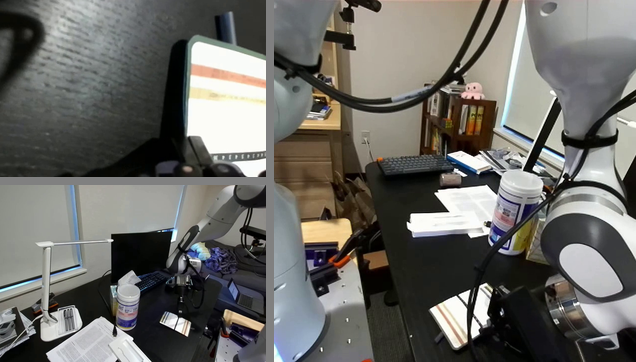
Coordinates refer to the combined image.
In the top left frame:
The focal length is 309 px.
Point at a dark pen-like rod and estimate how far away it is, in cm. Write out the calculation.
Position in the image: (228, 28)
Edges: (223, 12), (227, 42)
Size in pixels = √((227 - 223)² + (42 - 12)²) = 30 px
Real size ≈ 1.8 cm
Distance = focal length × real size / size in pixels = 309 × 1.8 / 30 = 18.5 cm
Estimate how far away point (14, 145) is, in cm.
13.2
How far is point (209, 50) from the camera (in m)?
0.182
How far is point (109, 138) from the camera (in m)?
0.159
